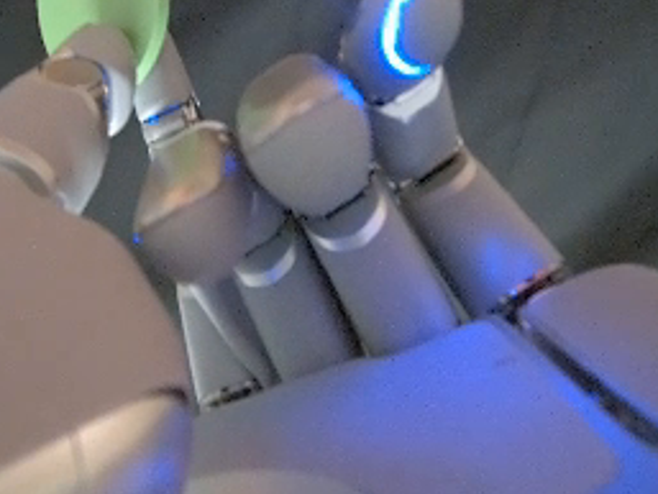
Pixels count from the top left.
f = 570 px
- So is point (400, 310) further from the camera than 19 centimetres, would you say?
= nope
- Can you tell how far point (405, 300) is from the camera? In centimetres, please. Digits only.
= 9.4
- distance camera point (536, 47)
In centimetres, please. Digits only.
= 50.7
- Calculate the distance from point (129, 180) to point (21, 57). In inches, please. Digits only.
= 6.6
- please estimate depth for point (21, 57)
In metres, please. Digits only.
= 0.558
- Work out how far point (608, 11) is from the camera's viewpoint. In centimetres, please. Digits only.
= 49.5
